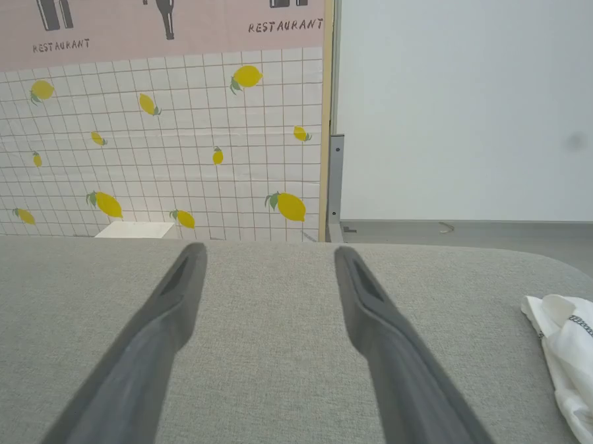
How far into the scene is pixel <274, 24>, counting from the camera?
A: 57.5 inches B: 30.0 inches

B

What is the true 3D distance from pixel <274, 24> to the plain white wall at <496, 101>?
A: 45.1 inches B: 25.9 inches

B

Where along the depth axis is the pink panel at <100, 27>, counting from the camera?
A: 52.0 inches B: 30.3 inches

B

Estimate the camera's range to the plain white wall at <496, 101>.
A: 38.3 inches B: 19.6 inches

A

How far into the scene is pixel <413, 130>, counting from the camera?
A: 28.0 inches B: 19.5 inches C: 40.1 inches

C

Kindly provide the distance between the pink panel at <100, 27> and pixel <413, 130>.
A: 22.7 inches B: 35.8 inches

B

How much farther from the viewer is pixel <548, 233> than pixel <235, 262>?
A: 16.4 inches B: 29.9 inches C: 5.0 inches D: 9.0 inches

B

